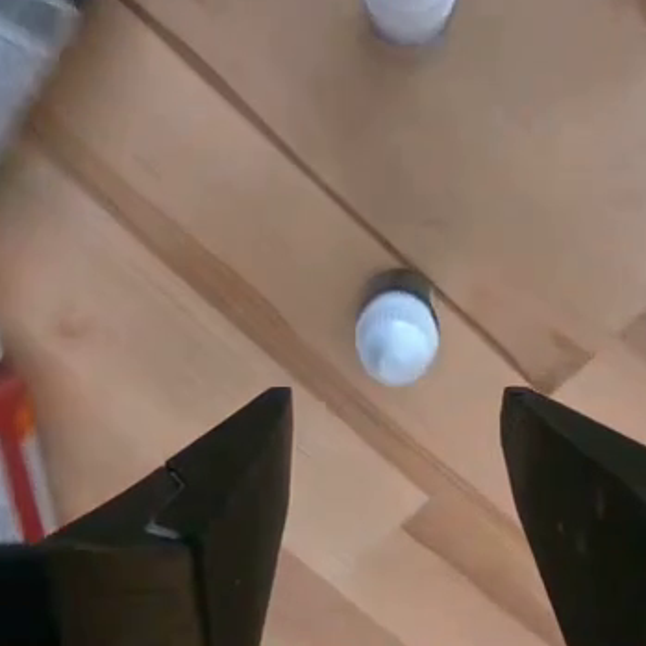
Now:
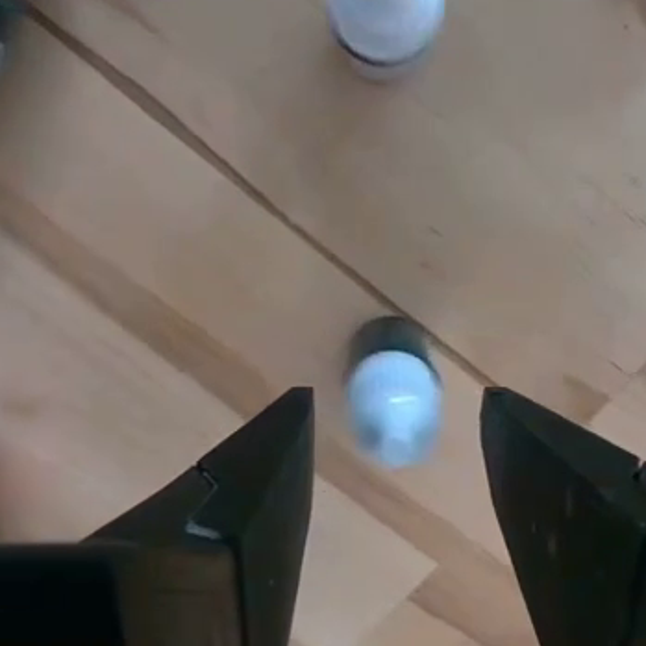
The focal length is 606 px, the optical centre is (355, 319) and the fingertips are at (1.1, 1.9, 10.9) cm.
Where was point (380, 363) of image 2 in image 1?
[387, 301]
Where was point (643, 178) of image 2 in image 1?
[632, 160]
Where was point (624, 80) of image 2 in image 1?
[620, 70]
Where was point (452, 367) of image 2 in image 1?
[452, 317]
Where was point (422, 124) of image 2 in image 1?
[437, 100]
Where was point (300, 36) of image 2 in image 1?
[335, 16]
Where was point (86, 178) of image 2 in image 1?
[143, 129]
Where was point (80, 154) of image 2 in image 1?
[140, 108]
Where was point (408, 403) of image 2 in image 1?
[408, 332]
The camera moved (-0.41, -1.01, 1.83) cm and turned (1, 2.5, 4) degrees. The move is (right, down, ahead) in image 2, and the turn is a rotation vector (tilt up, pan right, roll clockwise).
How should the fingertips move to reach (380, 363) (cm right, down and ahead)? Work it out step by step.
Match in image 1: (387, 301)
Lens distortion: small
Corrected for the turn = (387, 301) rotated by (-1, -2.5, -4) degrees = (360, 310)
Shift in y = 310 - 363 = -53 px
Pixels from centre = 310 - 319 = -9 px
Depth = (focal length * move down - pixels from centre * move ahead) / shift = (606 * (-1.01) - (-9) * 1.83) / (-53) = (-612.06 - (-16.47)) / (-53) = -595.59 / (-53) = 11.2 cm
Right of the camera = (x - centre x) * depth / focal length = (380 - 355) * 11.2 / 606 = 0.5 cm
Down from the camera = (y - centre y) * depth / focal length = (363 - 319) * 11.2 / 606 = 0.8 cm
From the fingertips = (right, down, depth) - fingertips = (0.5, 0.8, 11.2) - (1.1, 1.9, 10.9) = (-0.6, -1.1, 0.3) cm
Between the fingers? maybe
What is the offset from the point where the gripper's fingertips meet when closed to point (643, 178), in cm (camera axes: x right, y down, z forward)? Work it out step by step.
Match in image 1: (632, 160)
Lens distortion: small
Corrected for the turn = (632, 160) rotated by (-1, -2.5, -4) degrees = (588, 156)
Shift in x = 588 - 643 = -55 px
Pixels from centre = 588 - 355 = 233 px
Depth = (focal length * move right - pixels from centre * move ahead) / shift = (606 * (-0.41) - 233 * 1.83) / (-55) = (-248.46 - 426.39) / (-55) = -674.85 / (-55) = 12.3 cm
Right of the camera = (x - centre x) * depth / focal length = (643 - 355) * 12.3 / 606 = 5.8 cm
Down from the camera = (y - centre y) * depth / focal length = (178 - 319) * 12.3 / 606 = -2.9 cm
From the fingertips = (right, down, depth) - fingertips = (5.8, -2.9, 12.3) - (1.1, 1.9, 10.9) = (4.7, -4.8, 1.4) cm
Between the fingers? no
